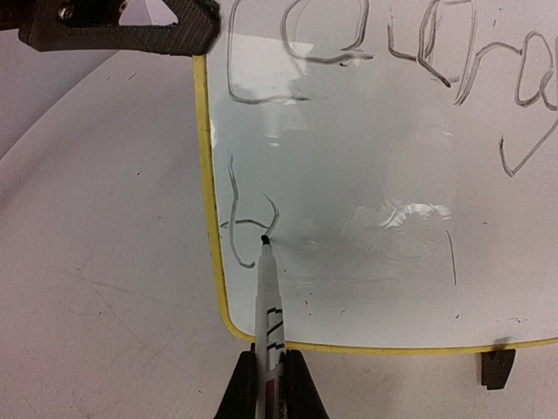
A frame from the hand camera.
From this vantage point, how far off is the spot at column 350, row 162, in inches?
roughly 4.6 inches
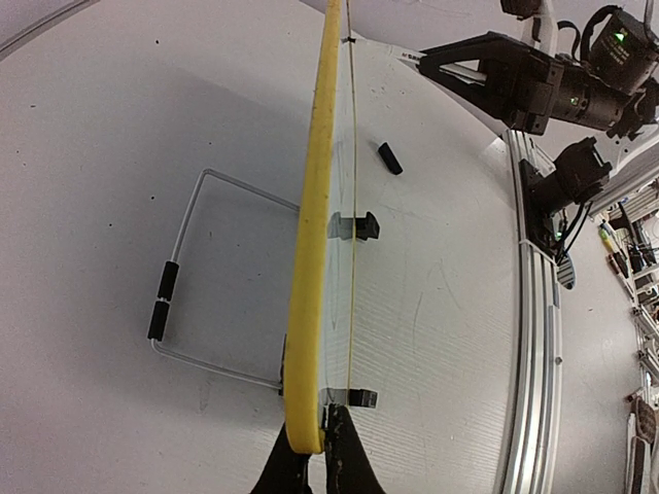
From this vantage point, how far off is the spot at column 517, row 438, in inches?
roughly 12.1 inches
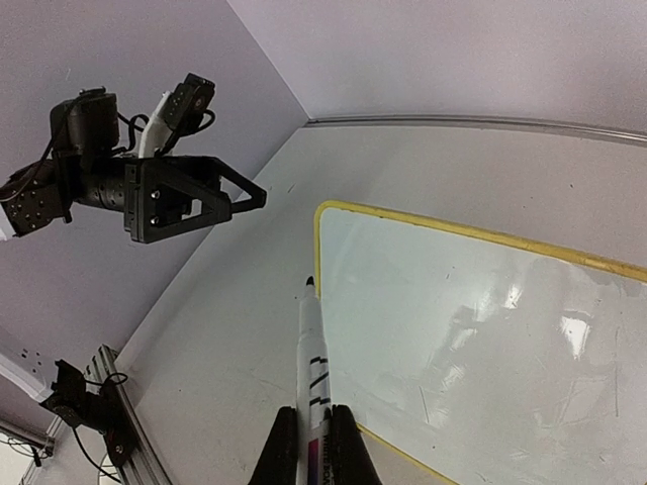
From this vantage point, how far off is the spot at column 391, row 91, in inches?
roughly 24.9 inches
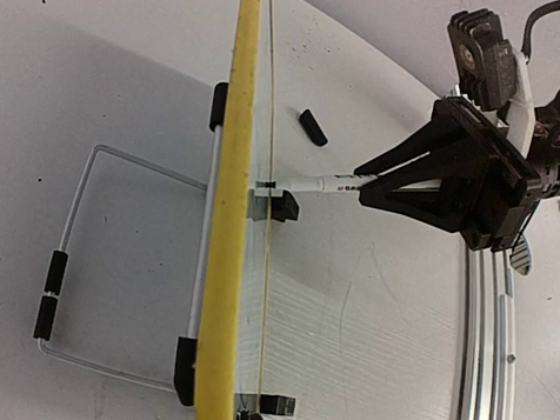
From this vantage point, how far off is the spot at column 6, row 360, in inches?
roughly 7.4 inches
